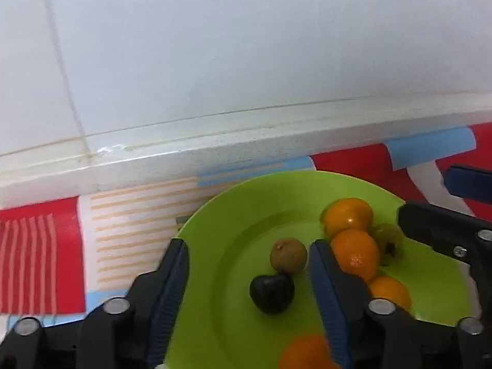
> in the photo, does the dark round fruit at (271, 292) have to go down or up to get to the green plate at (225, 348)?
down
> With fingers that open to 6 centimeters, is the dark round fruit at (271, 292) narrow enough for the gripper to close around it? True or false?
true
